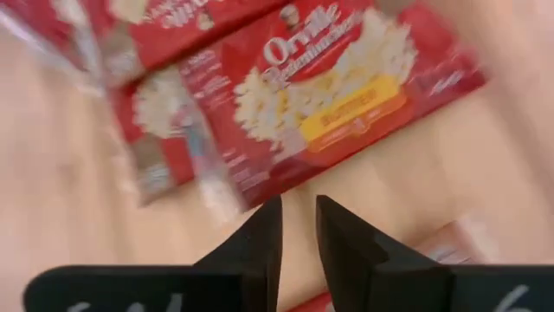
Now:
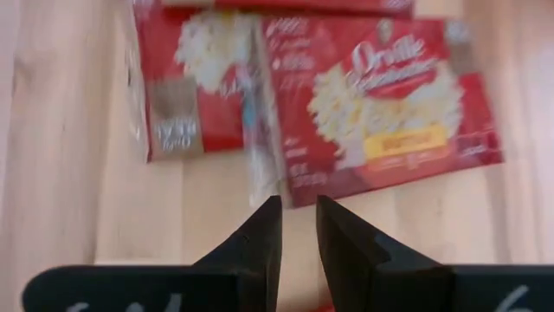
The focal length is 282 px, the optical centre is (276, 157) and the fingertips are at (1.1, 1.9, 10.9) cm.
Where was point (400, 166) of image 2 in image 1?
[347, 136]
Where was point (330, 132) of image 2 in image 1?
[261, 131]
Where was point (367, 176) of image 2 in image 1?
[312, 158]
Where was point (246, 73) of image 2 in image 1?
[185, 112]
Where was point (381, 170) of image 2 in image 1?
[326, 147]
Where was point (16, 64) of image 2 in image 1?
[60, 170]
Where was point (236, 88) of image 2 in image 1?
[186, 128]
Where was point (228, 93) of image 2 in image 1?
[179, 133]
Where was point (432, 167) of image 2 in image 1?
[392, 122]
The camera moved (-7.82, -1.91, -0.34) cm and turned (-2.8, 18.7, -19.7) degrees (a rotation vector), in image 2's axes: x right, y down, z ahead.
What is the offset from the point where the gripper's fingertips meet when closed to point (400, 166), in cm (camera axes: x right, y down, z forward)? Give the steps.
Match in image 1: (347, 136)
Lens distortion: small
Corrected for the turn = (347, 136) rotated by (2.8, -18.7, 19.7) degrees = (260, 132)
Shift in x = 260 - 400 = -140 px
Pixels from centre = 260 - 276 = -16 px
Depth = (focal length * move right - pixels from centre * move ahead) / shift = (282 * (-7.82) - (-16) * (-0.34)) / (-140) = (-2205.24 - 5.44) / (-140) = -2210.68 / (-140) = 15.8 cm
Right of the camera = (x - centre x) * depth / focal length = (400 - 276) * 15.8 / 282 = 6.9 cm
Down from the camera = (y - centre y) * depth / focal length = (166 - 157) * 15.8 / 282 = 0.5 cm
From the fingertips = (right, down, depth) - fingertips = (6.9, 0.5, 15.8) - (1.1, 1.9, 10.9) = (5.8, -1.4, 4.9) cm
Between the fingers? no
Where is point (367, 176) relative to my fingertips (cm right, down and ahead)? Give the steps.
Match in image 1: (312, 158)
Lens distortion: small
Corrected for the turn = (312, 158) rotated by (2.8, -18.7, 19.7) degrees = (221, 141)
Shift in x = 221 - 367 = -146 px
Pixels from centre = 221 - 276 = -55 px
Depth = (focal length * move right - pixels from centre * move ahead) / shift = (282 * (-7.82) - (-55) * (-0.34)) / (-146) = (-2205.24 - 18.7) / (-146) = -2223.94 / (-146) = 15.2 cm
Right of the camera = (x - centre x) * depth / focal length = (367 - 276) * 15.2 / 282 = 4.9 cm
Down from the camera = (y - centre y) * depth / focal length = (176 - 157) * 15.2 / 282 = 1.0 cm
From the fingertips = (right, down, depth) - fingertips = (4.9, 1.0, 15.2) - (1.1, 1.9, 10.9) = (3.8, -0.9, 4.3) cm
Between the fingers? no
